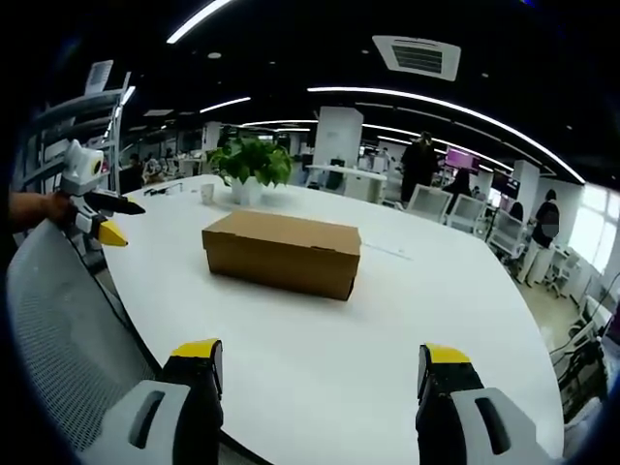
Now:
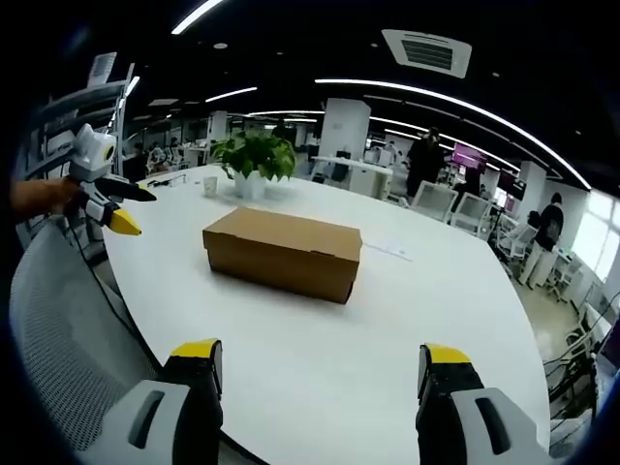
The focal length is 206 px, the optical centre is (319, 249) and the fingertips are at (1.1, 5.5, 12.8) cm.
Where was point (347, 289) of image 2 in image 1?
[348, 285]
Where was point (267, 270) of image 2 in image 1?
[267, 269]
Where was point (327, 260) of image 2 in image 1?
[328, 256]
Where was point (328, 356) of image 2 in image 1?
[332, 353]
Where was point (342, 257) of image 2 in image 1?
[342, 251]
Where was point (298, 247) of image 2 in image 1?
[298, 243]
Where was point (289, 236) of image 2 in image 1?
[288, 234]
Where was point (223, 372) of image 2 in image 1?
[223, 372]
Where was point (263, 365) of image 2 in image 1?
[265, 363]
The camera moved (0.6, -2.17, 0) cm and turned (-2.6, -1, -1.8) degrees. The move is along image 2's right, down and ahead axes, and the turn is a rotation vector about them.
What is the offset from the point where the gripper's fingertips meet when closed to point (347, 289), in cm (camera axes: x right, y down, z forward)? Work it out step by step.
Same point in image 1: (348, 285)
Lens distortion: small
With the camera's turn undone = (348, 285) rotated by (2.6, 1, 1.8) degrees = (350, 276)
Disparity in y = 276 - 289 = -13 px
Pixels from centre = 276 - 249 = 27 px
Depth = (focal length × move down - pixels from centre × move ahead) / disparity = (206 × (-2.17) - 27 × 0) / (-13) = (-447.02 - 0) / (-13) = -447.02 / (-13) = 34.4 cm
Right of the camera ≈ 4.8 cm
Down from the camera ≈ 6.8 cm
Offset = (right, down, depth) - fingertips = (4.8, 6.8, 34.4) - (1.1, 5.5, 12.8) = (3.7, 1.3, 21.6) cm
Between the fingers? no
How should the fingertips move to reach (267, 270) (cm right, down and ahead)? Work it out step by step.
Same point in image 1: (267, 269)
Lens distortion: small
With the camera's turn undone = (267, 269) rotated by (2.6, 1, 1.8) degrees = (271, 258)
Disparity in y = 258 - 270 = -12 px
Pixels from centre = 258 - 249 = 9 px
Depth = (focal length × move down - pixels from centre × move ahead) / disparity = (206 × (-2.17) - 9 × 0) / (-12) = (-447.02 - 0) / (-12) = -447.02 / (-12) = 37.3 cm
Right of the camera ≈ -9.6 cm
Down from the camera ≈ 4.0 cm
Offset = (right, down, depth) - fingertips = (-9.6, 4.0, 37.3) - (1.1, 5.5, 12.8) = (-10.7, -1.5, 24.5) cm
Between the fingers? no
